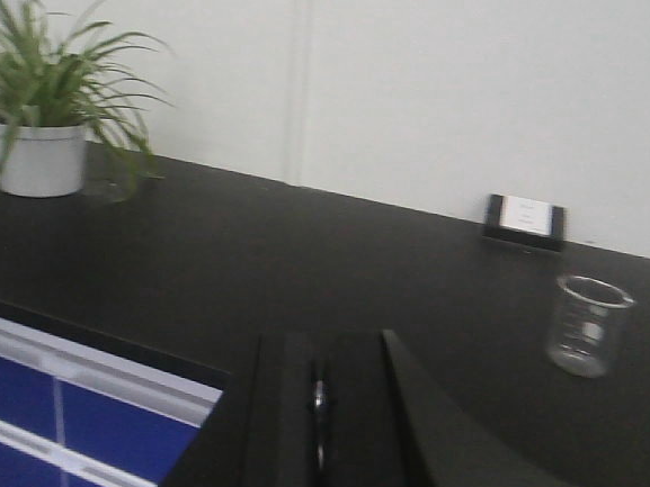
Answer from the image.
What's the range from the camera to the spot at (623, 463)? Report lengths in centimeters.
52.5 cm

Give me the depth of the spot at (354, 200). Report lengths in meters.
1.239 m

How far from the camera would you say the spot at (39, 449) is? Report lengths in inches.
29.2 in

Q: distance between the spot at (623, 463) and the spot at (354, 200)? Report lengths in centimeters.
80.2 cm

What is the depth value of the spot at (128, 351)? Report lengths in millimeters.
622 mm

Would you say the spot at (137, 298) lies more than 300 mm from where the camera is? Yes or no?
yes

